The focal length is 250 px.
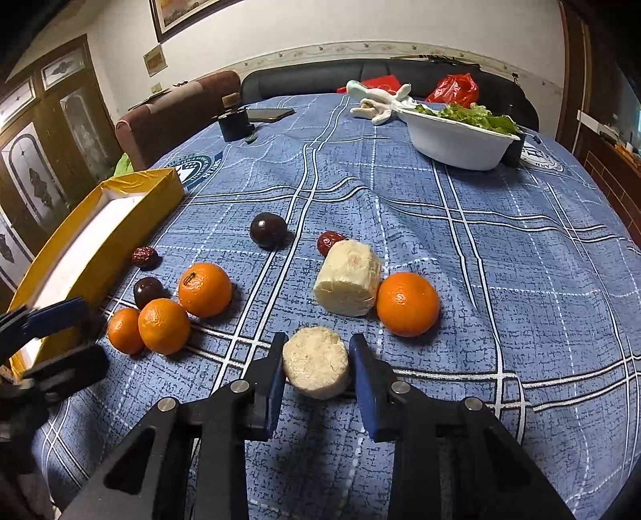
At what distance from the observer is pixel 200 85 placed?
1.07 metres

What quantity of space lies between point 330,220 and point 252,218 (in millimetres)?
72

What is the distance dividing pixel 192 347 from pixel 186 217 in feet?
0.52

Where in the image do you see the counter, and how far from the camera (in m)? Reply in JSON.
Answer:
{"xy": [521, 280], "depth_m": 0.134}

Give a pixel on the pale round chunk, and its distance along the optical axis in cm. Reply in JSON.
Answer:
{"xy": [315, 368], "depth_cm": 9.4}

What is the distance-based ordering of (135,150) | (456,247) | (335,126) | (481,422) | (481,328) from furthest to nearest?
(135,150), (335,126), (456,247), (481,328), (481,422)

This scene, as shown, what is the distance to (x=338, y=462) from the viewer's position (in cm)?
9.0

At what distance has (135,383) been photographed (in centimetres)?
12.4

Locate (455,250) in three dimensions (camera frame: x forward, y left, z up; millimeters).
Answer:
(160, -102, 19)

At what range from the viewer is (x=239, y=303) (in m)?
0.16

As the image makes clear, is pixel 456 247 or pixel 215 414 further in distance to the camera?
pixel 456 247

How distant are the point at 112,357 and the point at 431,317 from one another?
22.5 centimetres

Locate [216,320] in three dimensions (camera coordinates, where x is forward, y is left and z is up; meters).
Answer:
(0.152, 0.066, -0.029)

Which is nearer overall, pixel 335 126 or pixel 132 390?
pixel 132 390

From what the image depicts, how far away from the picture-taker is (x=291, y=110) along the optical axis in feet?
1.46

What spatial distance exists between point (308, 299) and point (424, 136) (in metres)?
0.21

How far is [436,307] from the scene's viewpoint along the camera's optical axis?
0.11 metres

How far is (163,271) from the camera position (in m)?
0.19

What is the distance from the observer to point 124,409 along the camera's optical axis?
0.362 feet
